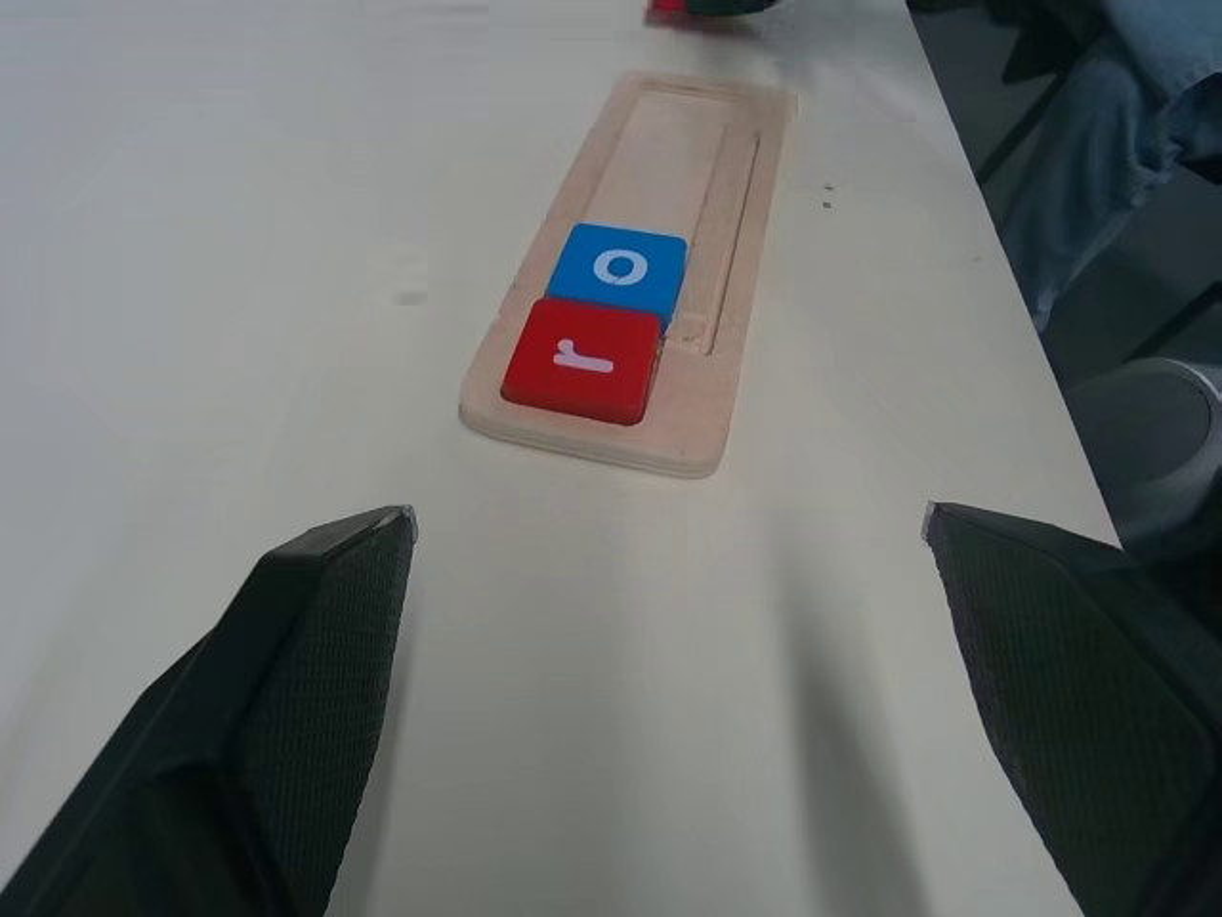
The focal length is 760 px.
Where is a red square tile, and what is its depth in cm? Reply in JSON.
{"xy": [583, 358], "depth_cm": 17.0}
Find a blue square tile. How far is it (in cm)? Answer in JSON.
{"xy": [613, 266], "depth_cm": 19.1}
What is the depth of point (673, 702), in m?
0.138
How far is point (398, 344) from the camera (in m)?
0.193
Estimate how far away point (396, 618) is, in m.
0.097
